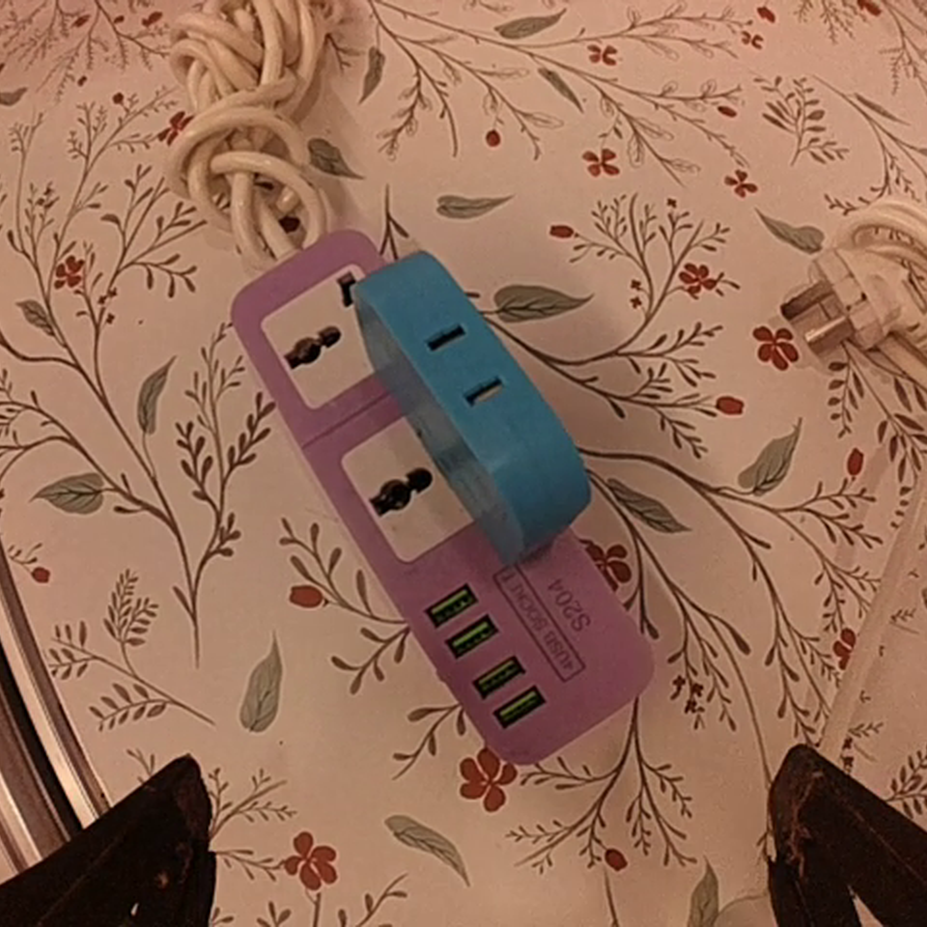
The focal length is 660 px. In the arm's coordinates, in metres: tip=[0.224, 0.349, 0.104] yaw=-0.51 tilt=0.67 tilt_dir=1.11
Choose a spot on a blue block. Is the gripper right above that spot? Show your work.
Blue block: pixel (493, 435)
Spot straight below the gripper: (498, 731)
Offset right in the picture ≈ 0.001 m
Offset up in the picture ≈ 0.059 m
Picture right, in the arm's axes = (cos(yaw), sin(yaw)) = (cos(-0.51), sin(-0.51)) = (0.873, -0.488)
Picture up, in the arm's axes = (-sin(yaw), cos(yaw)) = (0.488, 0.873)
Move = offset right × picture right + offset up × picture up = 0.001 × (0.873, -0.488) + 0.059 × (0.488, 0.873) = (0.030, 0.051) m
Goal = tip + move = (0.224, 0.349) + (0.030, 0.051) = (0.254, 0.400) m
Distance to move = √(0.030² + 0.051²) = 0.059 m
Lined up (within 0.02 m)? 0.059 ≥ 0.02, so no
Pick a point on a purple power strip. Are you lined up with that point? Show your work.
Purple power strip: pixel (541, 655)
Spot straight below the gripper: (498, 731)
Offset right in the picture ≈ 0.011 m
Offset up in the picture ≈ 0.019 m
Picture right, in the arm's axes = (cos(yaw), sin(yaw)) = (cos(-0.51), sin(-0.51)) = (0.873, -0.488)
Picture up, in the arm's axes = (-sin(yaw), cos(yaw)) = (0.488, 0.873)
Move = offset right × picture right + offset up × picture up = 0.011 × (0.873, -0.488) + 0.019 × (0.488, 0.873) = (0.019, 0.011) m
Goal = tip + move = (0.224, 0.349) + (0.019, 0.011) = (0.243, 0.360) m
Distance to move = √(0.019² + 0.011²) = 0.022 m
Lined up (within 0.02 m)? 0.022 ≥ 0.02, so no
